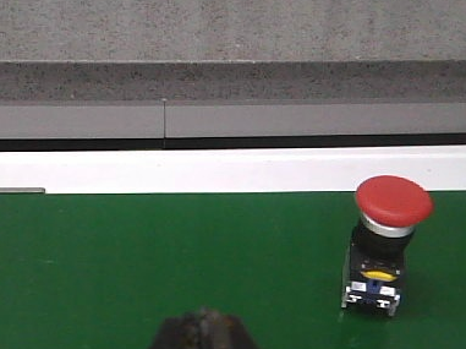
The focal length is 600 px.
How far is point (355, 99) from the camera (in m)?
0.558
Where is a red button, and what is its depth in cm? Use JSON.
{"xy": [396, 202], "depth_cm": 32.6}
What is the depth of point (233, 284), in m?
0.364
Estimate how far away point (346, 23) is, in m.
0.591
